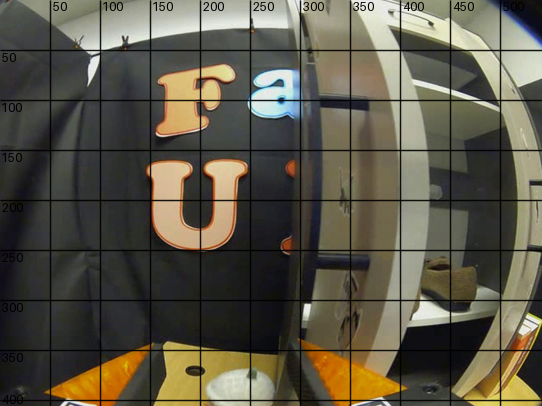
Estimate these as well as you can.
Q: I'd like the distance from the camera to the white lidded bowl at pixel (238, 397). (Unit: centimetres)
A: 35.4 cm
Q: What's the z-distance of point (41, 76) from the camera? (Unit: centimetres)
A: 56.6 cm
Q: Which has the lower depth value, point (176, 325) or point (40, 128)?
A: Point (40, 128)
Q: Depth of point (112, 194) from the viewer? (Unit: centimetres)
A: 82.4 cm
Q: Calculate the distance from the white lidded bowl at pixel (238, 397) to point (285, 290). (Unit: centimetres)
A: 49.9 cm
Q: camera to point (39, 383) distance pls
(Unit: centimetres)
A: 38.7 cm
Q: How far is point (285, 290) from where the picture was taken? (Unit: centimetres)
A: 83.7 cm
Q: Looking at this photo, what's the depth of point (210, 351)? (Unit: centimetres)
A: 73.1 cm
